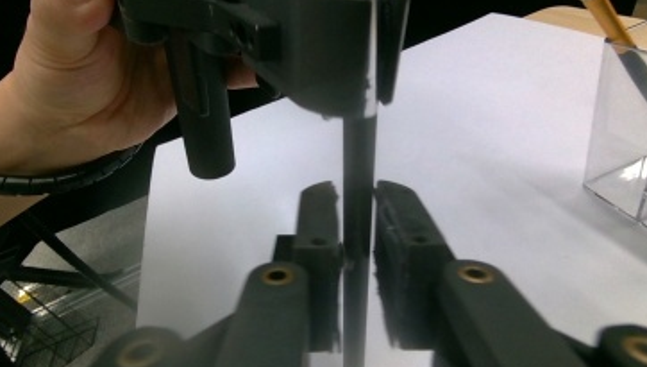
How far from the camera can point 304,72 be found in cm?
7.4

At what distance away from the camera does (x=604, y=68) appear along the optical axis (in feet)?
0.678

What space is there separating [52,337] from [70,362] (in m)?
0.166

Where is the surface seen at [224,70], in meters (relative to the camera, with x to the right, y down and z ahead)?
(-0.044, -0.050, 0.175)

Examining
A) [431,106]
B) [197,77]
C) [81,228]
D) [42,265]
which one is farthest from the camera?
[81,228]

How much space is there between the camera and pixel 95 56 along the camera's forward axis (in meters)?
0.155

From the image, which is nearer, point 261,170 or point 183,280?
point 183,280

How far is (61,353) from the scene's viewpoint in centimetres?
118.7

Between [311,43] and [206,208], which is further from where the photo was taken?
[206,208]

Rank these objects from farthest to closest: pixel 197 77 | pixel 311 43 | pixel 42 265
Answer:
pixel 42 265
pixel 197 77
pixel 311 43

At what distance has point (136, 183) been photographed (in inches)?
62.96

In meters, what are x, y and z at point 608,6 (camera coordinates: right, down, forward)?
(0.139, -0.086, 0.190)

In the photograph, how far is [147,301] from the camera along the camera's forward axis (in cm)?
28.7

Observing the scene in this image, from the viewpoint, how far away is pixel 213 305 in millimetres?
266

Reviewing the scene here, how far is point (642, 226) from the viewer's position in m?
0.223

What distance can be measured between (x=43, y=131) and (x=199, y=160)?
74 mm

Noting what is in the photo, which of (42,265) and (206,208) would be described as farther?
(42,265)

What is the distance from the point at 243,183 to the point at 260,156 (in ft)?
0.142

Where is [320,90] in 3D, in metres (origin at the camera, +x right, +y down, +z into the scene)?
(-0.001, -0.018, 0.074)

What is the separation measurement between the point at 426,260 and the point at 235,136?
411 mm

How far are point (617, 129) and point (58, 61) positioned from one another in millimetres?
273

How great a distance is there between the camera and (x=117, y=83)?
0.572 ft

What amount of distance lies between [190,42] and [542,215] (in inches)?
9.01
